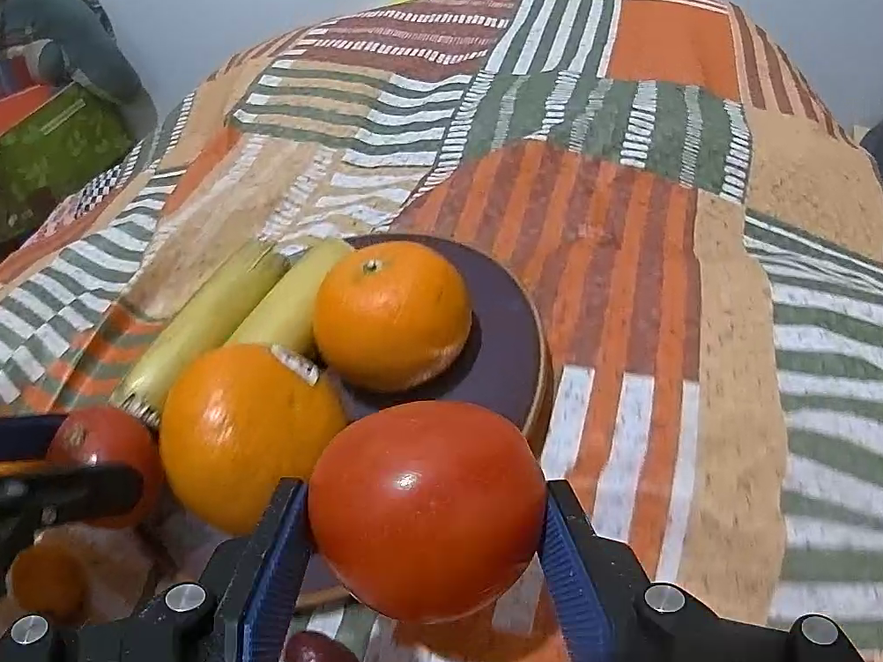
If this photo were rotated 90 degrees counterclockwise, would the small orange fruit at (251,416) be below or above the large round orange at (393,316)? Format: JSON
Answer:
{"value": "below"}
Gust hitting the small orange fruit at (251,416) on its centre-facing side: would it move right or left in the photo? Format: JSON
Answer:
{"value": "left"}
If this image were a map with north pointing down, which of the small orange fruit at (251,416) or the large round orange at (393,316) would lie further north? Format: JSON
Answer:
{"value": "the small orange fruit"}
